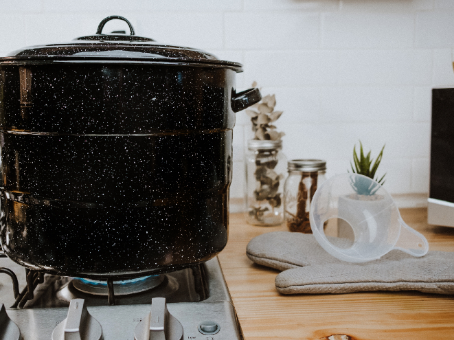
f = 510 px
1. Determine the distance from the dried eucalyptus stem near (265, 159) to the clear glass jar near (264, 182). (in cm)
4.6 centimeters
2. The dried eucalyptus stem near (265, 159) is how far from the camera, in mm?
1009 millimeters
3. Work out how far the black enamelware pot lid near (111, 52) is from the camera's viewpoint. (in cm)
61.4 centimeters
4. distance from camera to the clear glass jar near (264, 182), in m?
1.009 meters
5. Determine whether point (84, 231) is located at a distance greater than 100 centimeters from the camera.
nope
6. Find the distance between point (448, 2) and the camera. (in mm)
1082 millimeters
